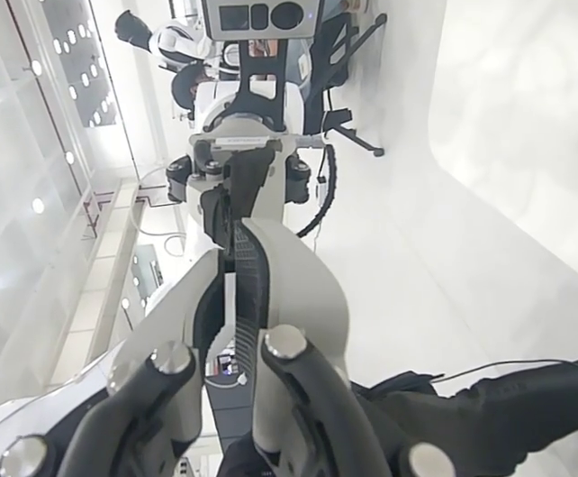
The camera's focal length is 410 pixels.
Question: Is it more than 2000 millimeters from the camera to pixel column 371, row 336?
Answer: yep

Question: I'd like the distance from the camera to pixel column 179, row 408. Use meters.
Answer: The depth is 0.080 meters.

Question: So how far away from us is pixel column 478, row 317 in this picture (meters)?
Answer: The depth is 1.731 meters.

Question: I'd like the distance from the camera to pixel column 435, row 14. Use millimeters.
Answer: The camera is 1817 millimeters from pixel column 435, row 14.

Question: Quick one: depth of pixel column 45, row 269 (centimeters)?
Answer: About 541.7 centimeters from the camera.

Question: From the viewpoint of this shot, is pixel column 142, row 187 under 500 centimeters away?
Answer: nope

